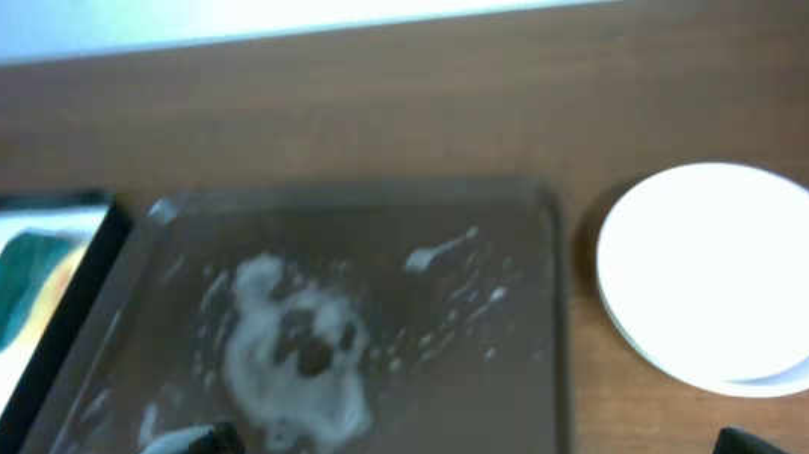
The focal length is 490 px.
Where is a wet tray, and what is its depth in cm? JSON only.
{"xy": [329, 315], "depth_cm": 40.8}
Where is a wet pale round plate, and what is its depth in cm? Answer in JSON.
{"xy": [735, 272], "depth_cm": 38.3}
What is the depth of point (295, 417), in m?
0.36
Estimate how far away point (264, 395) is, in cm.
37.7
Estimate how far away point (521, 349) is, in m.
0.37
